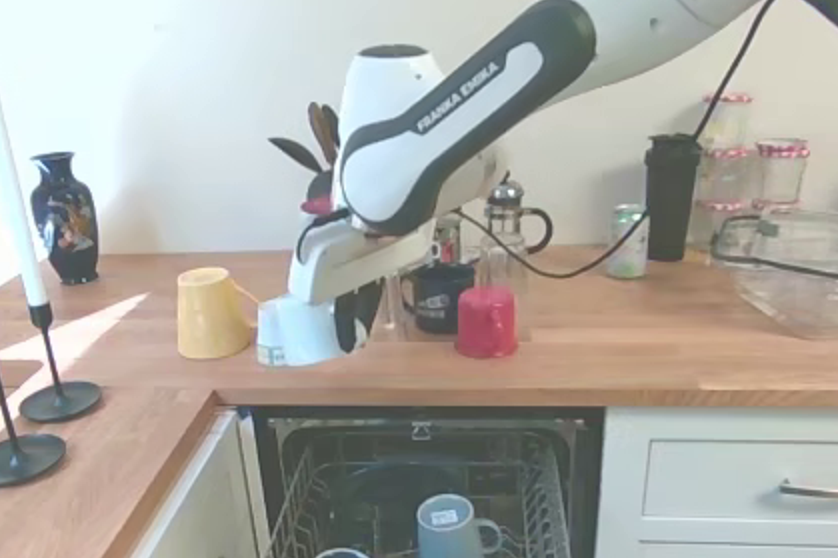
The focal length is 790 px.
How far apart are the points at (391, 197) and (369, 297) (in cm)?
26.0
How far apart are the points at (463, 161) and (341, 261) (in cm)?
23.5
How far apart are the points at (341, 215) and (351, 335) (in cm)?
16.5
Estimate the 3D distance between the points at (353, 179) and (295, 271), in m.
0.171
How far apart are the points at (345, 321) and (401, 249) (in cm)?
10.6
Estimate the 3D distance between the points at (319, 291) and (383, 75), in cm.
22.5
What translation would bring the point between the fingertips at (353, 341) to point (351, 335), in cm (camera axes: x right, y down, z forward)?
-0.3, -0.7, -2.9
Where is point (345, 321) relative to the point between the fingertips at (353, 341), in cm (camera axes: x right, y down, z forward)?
-1.0, -2.3, -3.5
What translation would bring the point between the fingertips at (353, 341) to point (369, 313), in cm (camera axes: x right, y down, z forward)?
1.9, -3.3, -2.6
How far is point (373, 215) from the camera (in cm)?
68.6
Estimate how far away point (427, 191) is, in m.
0.657
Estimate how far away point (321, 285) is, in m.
0.829
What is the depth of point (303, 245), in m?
0.802
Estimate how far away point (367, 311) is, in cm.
93.0
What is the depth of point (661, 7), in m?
0.541
